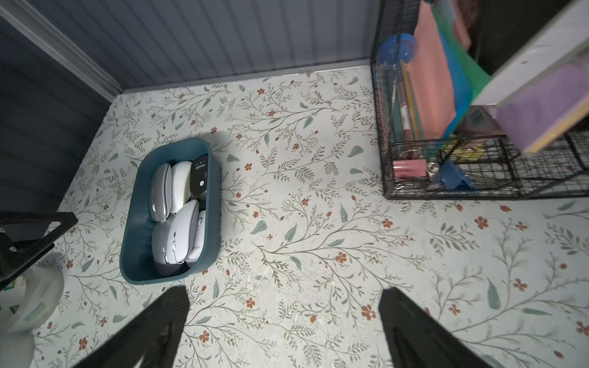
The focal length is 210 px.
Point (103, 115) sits 655 millimeters from the camera.
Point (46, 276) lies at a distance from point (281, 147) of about 538 millimeters.
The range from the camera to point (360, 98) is 437 millimeters.
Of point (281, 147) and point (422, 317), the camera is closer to point (422, 317).
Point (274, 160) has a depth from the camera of 428 millimeters.
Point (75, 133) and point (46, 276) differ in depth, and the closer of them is point (46, 276).
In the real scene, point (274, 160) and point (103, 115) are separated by 620 millimeters, point to point.
